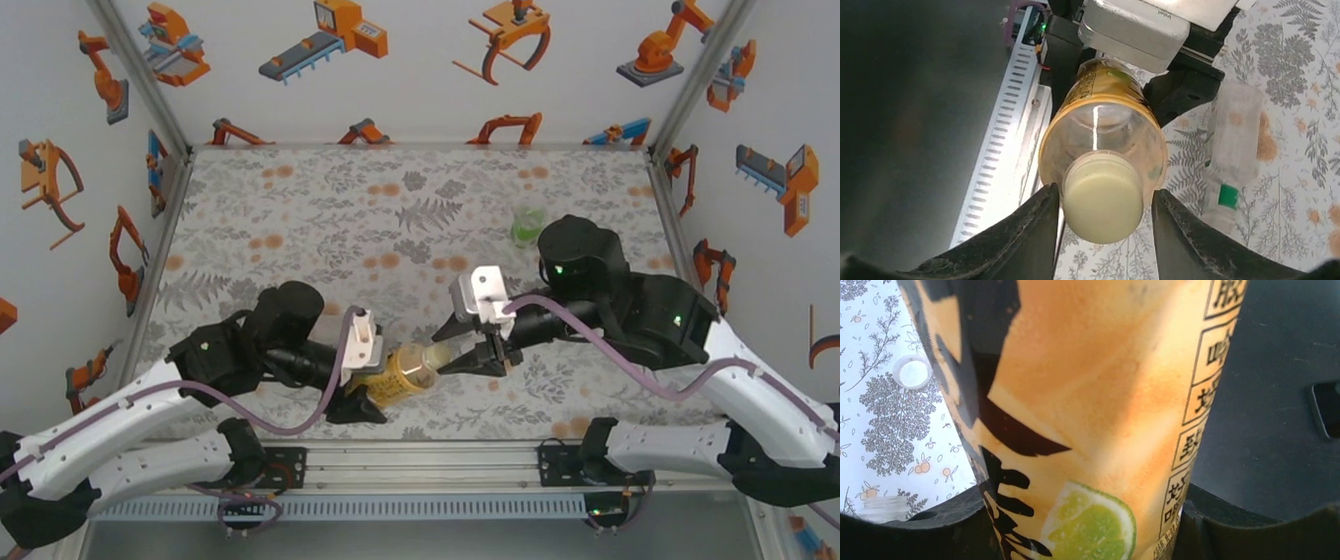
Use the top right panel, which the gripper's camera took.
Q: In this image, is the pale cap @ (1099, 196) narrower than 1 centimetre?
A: no
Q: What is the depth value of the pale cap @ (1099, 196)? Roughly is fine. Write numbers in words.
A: fourteen centimetres
